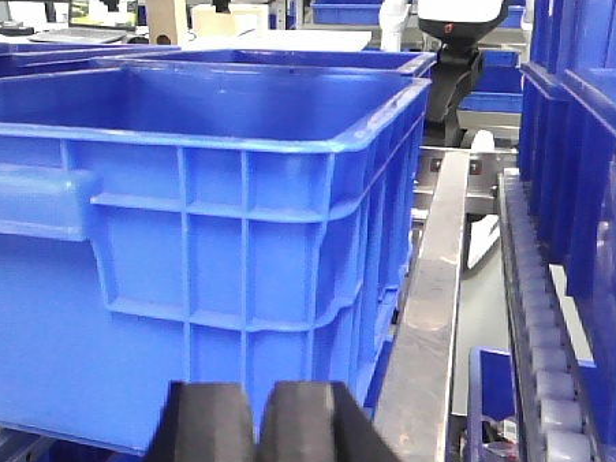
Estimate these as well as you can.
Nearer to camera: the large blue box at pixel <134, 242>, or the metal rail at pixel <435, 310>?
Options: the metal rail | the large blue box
the large blue box
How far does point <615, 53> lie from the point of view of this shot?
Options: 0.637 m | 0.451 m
0.637 m
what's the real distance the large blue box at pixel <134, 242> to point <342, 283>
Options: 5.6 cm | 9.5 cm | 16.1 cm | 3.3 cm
9.5 cm
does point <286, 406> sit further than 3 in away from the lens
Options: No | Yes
Yes
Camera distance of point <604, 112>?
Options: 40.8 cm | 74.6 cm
40.8 cm
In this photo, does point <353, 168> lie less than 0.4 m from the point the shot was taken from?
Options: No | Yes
Yes
